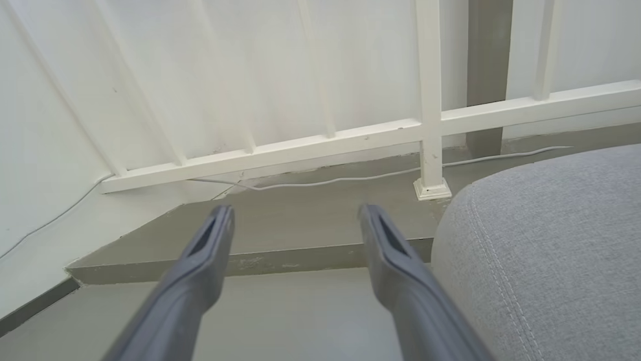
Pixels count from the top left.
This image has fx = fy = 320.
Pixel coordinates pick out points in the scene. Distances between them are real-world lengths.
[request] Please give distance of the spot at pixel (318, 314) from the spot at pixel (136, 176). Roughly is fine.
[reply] I get 58 centimetres.
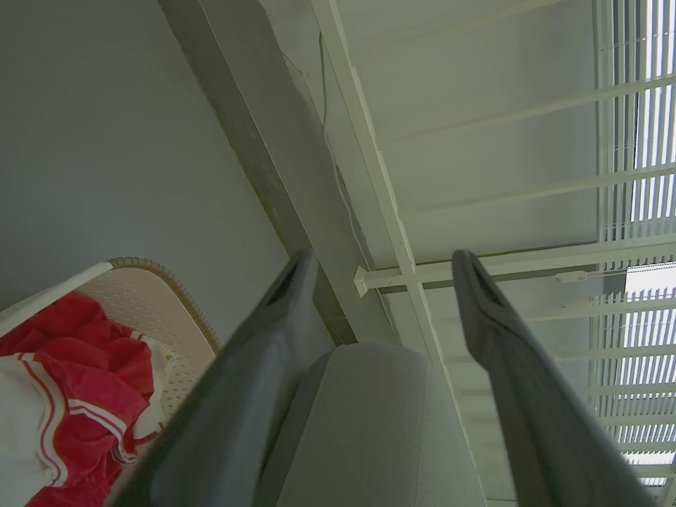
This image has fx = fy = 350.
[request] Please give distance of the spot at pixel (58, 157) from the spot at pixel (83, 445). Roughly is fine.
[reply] I get 33 centimetres.
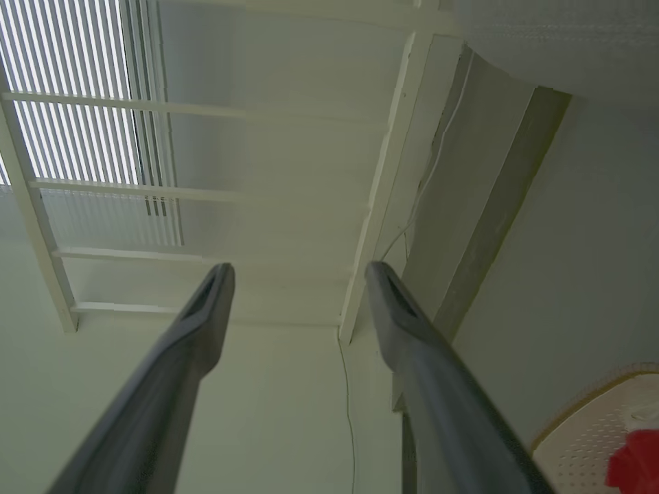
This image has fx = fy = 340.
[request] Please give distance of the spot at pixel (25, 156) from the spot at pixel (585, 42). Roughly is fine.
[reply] I get 99 centimetres.
